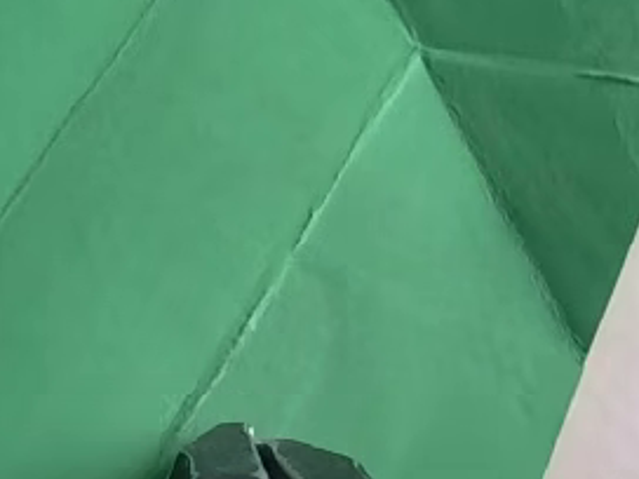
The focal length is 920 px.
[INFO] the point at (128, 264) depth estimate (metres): 0.11
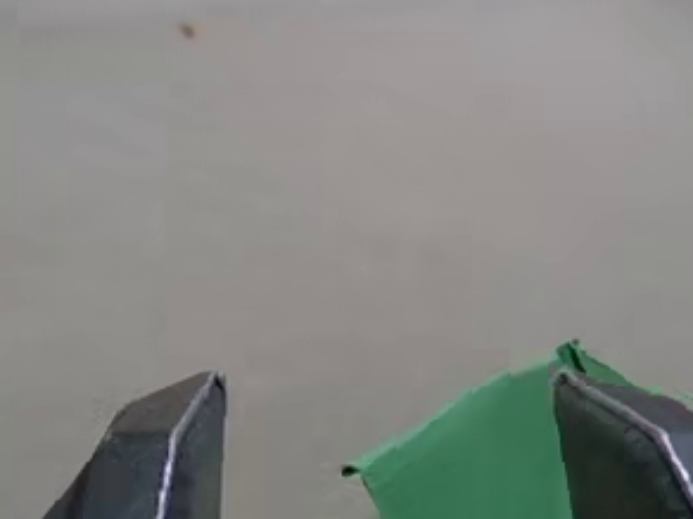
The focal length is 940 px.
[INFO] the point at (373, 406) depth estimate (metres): 0.15
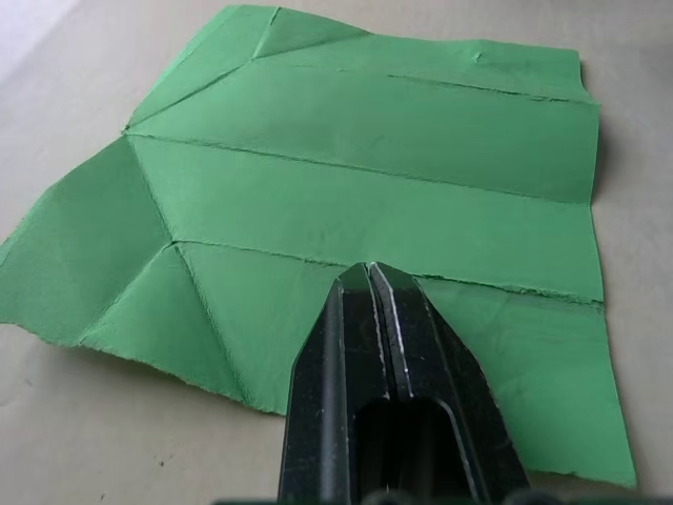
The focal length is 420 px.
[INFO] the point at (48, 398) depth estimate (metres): 0.09
